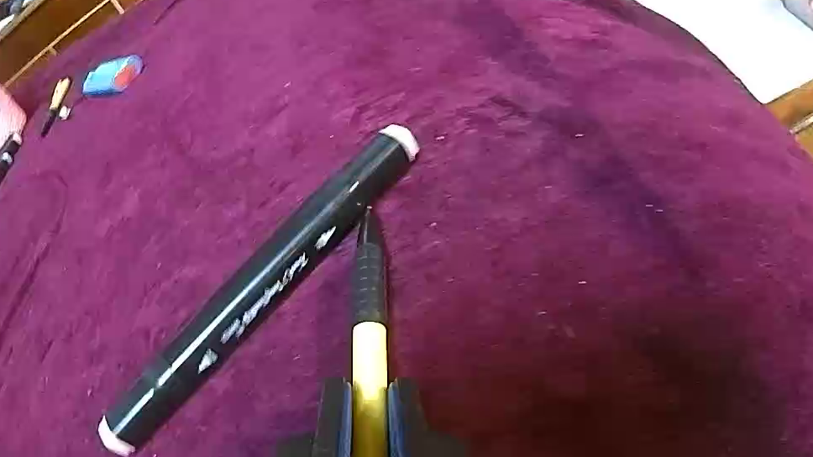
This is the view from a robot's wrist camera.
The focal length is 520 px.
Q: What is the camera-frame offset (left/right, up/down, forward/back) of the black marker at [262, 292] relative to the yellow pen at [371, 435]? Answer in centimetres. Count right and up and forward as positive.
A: -3, 3, 5
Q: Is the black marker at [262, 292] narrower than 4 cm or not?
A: yes
